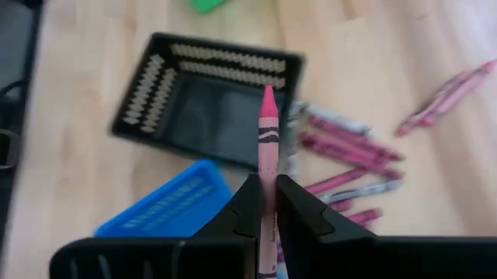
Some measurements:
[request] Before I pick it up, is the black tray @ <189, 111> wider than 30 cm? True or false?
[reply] false
